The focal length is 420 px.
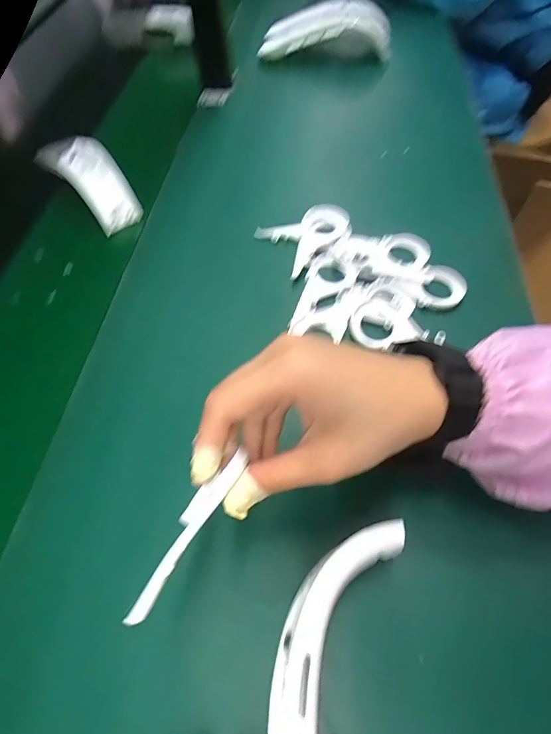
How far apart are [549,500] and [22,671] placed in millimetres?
343

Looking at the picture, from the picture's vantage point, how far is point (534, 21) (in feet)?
2.79

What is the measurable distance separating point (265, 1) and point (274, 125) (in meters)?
0.55

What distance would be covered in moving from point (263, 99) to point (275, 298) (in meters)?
0.49

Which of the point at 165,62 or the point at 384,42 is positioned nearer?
the point at 384,42

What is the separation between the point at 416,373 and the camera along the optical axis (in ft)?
0.73

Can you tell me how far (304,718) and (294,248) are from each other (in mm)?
369

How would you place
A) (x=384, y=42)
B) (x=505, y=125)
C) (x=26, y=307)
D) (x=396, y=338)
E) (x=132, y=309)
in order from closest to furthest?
(x=396, y=338), (x=132, y=309), (x=26, y=307), (x=384, y=42), (x=505, y=125)

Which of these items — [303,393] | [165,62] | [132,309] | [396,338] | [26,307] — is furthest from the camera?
[165,62]

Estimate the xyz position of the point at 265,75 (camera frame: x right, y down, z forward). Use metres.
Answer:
(-0.017, -0.489, 0.698)

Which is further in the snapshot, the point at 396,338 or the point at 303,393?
the point at 396,338

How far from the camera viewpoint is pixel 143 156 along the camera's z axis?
2.095 feet

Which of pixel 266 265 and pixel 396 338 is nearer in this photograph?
pixel 396 338

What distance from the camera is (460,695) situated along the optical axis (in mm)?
254

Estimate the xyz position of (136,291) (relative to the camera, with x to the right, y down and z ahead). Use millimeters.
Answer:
(-136, -74, 407)

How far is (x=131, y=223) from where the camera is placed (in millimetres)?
482

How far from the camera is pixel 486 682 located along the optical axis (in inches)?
10.10

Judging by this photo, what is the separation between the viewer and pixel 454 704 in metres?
0.25

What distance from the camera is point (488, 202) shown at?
0.60 metres

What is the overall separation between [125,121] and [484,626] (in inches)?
28.90

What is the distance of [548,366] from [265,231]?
0.30m

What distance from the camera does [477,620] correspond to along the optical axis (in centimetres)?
27.2

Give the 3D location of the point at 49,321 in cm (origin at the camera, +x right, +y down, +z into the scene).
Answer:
(-24.0, -4.8, 44.2)
